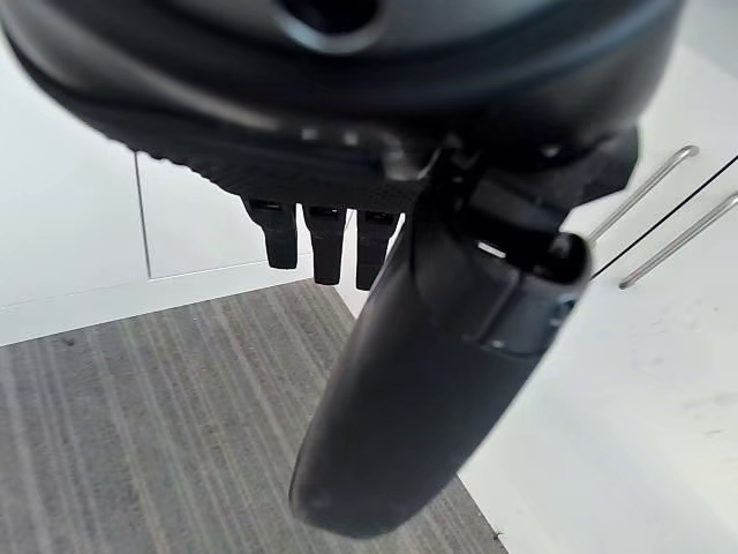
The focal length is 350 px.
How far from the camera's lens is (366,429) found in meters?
0.07

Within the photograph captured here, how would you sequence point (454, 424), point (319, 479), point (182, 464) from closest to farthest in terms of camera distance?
point (454, 424) < point (319, 479) < point (182, 464)

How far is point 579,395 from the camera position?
487mm

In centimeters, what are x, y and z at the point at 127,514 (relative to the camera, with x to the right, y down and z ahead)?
(-36.9, 32.3, 50.1)

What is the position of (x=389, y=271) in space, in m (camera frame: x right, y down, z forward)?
(0.001, -0.003, 0.063)

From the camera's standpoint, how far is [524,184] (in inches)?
1.95

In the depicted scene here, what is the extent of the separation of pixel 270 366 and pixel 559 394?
538mm

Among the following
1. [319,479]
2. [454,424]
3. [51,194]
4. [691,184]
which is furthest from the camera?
[51,194]

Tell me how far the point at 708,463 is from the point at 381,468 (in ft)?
1.66

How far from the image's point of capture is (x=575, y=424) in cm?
50.2

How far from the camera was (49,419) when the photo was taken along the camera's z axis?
0.53 m

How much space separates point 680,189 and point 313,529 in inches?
26.83

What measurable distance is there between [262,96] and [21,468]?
2.358 feet

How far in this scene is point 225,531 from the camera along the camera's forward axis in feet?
1.75

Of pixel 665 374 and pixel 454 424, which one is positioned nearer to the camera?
pixel 454 424

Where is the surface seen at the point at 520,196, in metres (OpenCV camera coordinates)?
(0.019, -0.013, 0.050)

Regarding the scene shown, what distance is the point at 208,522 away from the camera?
0.53 meters

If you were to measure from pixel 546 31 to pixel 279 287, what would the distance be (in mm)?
865

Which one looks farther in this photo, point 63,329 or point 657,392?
point 63,329

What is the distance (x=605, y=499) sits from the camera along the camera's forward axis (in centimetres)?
49.7

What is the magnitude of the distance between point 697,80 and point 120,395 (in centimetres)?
86.0

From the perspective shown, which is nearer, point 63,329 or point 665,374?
point 665,374

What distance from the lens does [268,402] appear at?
678mm
